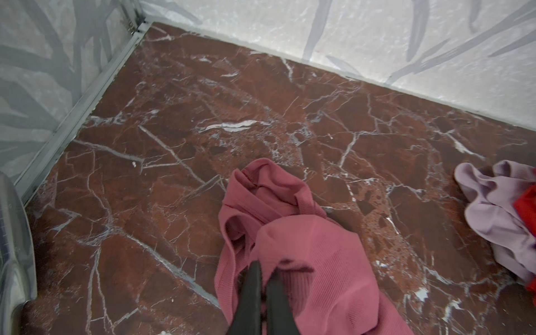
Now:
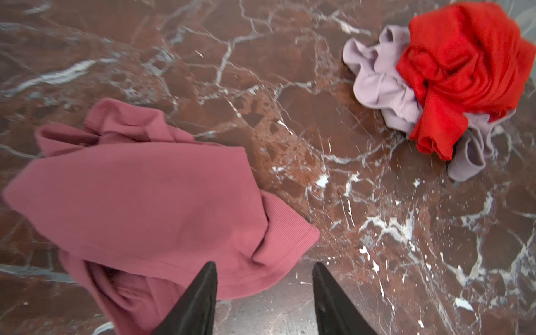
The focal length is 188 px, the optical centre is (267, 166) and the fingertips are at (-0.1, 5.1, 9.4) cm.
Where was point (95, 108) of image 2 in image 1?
[255, 161]
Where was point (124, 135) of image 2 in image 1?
[272, 191]
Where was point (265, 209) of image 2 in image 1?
[379, 308]
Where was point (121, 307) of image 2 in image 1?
out of view
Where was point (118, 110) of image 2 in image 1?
[271, 170]
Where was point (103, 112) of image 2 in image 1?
[260, 167]
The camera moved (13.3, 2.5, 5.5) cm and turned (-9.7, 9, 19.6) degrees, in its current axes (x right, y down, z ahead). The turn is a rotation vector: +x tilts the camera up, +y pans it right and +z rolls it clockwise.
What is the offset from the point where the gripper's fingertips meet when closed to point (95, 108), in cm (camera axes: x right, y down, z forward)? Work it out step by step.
Match in image 1: (255, 161)
Lens distortion: small
Without the rotation = (255, 161) rotated by (9.7, -9, -19.6) degrees = (218, 138)
Shift in x = 218 - 95 = 123 px
Pixels from centre = 218 - 267 = -49 px
Depth = (focal length × move right - pixels from centre × move ahead) / shift = (188 × 13.3 - (-49) × 5.5) / 123 = (2500.4 - (-269.5)) / 123 = 2769.9 / 123 = 22.5 cm
Right of the camera ≈ -20.5 cm
Down from the camera ≈ -6.6 cm
From the fingertips = (right, down, depth) - fingertips = (-20.5, -6.6, 22.5) - (-0.1, 5.1, 9.4) = (-20.4, -11.7, 13.1) cm
If I closed now, would that point be between the fingertips? no
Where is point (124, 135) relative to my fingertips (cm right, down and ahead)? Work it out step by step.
Match in image 1: (272, 191)
Lens distortion: small
Without the rotation = (272, 191) rotated by (9.7, -9, -19.6) degrees = (246, 162)
Shift in x = 246 - 124 = 122 px
Pixels from centre = 246 - 267 = -21 px
Depth = (focal length × move right - pixels from centre × move ahead) / shift = (188 × 13.3 - (-21) × 5.5) / 122 = (2500.4 - (-115.5)) / 122 = 2615.9 / 122 = 21.4 cm
Right of the camera ≈ -16.3 cm
Down from the camera ≈ -3.4 cm
From the fingertips = (right, down, depth) - fingertips = (-16.3, -3.4, 21.4) - (-0.1, 5.1, 9.4) = (-16.2, -8.5, 12.0) cm
If I closed now, would that point be between the fingertips? no
